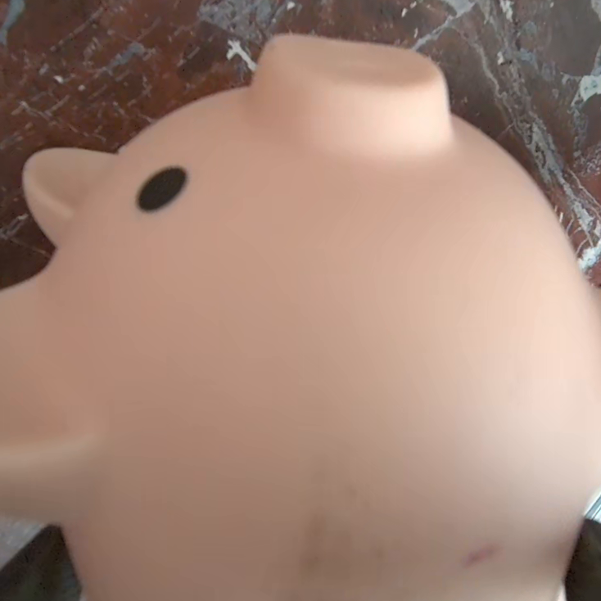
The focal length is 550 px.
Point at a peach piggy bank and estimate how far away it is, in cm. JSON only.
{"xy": [316, 393], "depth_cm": 6.2}
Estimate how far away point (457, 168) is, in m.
0.07
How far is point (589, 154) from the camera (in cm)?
22.6
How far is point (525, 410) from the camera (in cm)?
6.9
